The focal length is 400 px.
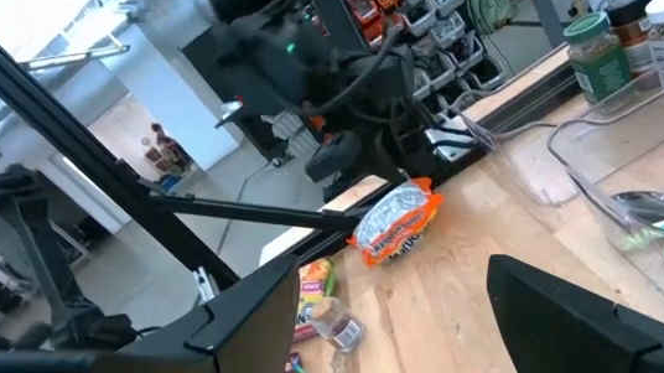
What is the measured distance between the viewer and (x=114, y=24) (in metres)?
4.77

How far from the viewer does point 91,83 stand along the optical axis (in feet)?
16.33

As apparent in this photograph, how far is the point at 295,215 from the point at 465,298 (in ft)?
0.95

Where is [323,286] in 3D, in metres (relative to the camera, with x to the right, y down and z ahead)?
(-0.010, 0.129, 0.511)

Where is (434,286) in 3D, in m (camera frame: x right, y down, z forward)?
(0.112, 0.110, 0.429)

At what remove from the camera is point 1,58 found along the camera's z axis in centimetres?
50.0

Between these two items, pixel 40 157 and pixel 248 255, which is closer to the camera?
pixel 248 255

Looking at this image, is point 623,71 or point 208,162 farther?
point 208,162

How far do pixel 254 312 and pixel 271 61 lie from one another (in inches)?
11.12

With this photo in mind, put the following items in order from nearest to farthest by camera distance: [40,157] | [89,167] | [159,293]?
1. [89,167]
2. [159,293]
3. [40,157]

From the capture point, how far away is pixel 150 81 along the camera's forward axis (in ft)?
16.49

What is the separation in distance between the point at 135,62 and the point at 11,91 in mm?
5047

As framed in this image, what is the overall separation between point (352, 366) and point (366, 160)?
217mm

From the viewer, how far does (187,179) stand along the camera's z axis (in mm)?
5534

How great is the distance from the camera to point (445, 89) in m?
2.16

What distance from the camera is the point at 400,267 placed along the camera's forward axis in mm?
495

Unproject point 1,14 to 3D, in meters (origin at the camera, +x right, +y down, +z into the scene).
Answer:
(-2.789, -1.453, 3.590)

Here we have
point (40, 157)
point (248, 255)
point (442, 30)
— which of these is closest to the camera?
point (442, 30)

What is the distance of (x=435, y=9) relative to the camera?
6.466 ft

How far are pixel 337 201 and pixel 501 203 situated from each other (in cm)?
34.9

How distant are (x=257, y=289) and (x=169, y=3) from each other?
5.44 meters

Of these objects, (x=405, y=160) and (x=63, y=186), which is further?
(x=63, y=186)

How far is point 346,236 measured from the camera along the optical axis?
24.42 inches
